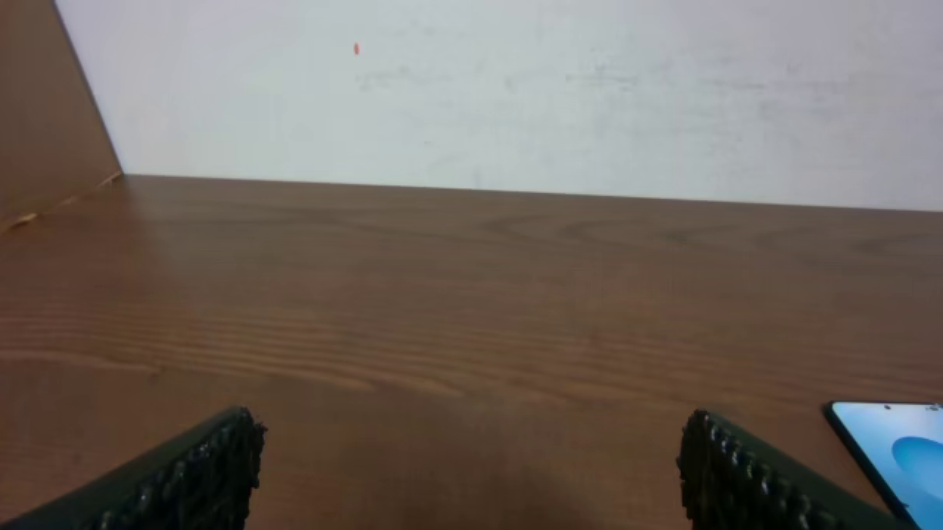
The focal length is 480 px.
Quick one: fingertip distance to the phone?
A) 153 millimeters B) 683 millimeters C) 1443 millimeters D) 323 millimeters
D)
